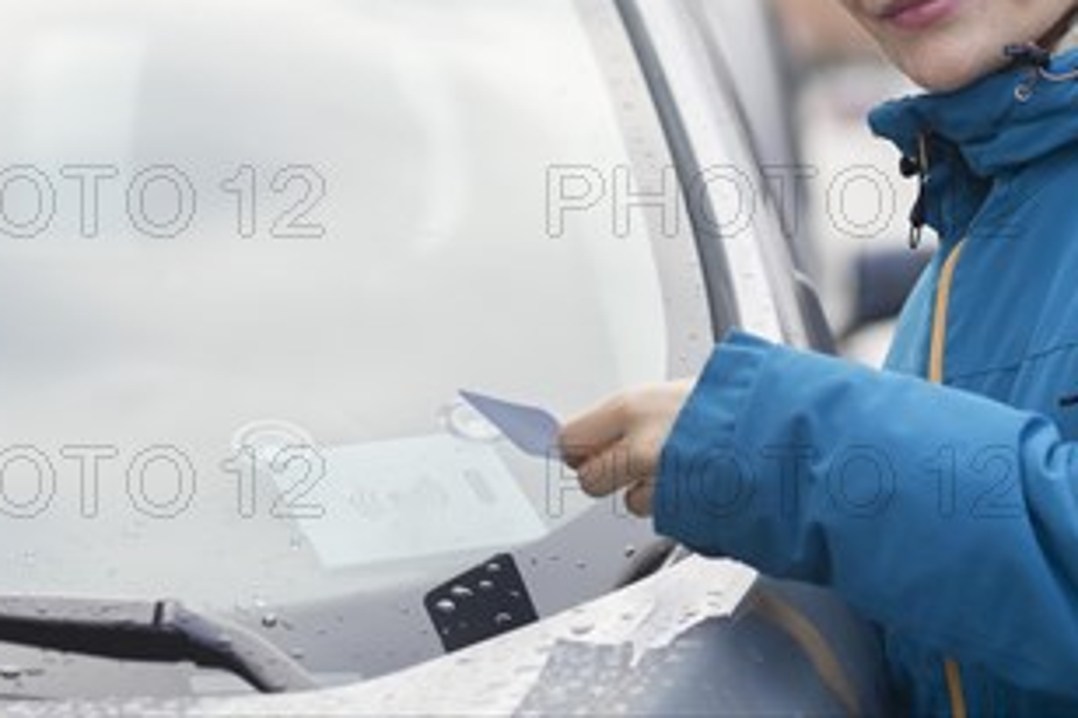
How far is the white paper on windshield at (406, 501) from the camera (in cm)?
209.0
